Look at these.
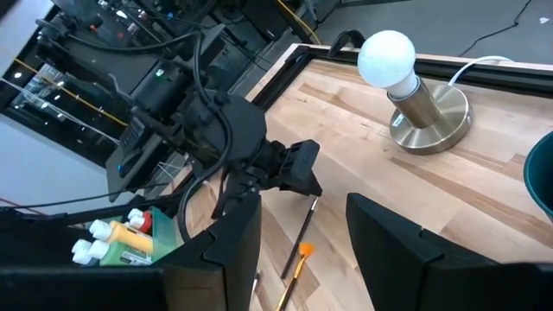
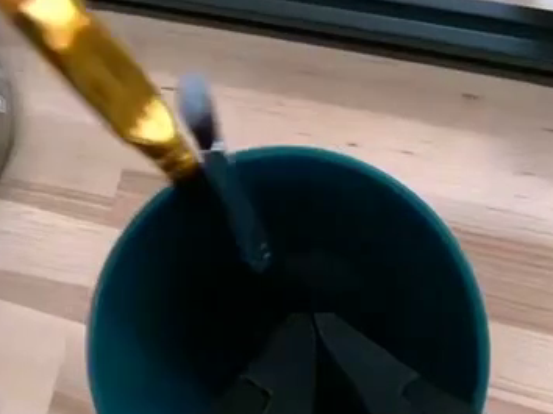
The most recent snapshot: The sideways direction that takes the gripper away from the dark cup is right.
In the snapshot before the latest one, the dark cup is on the right.
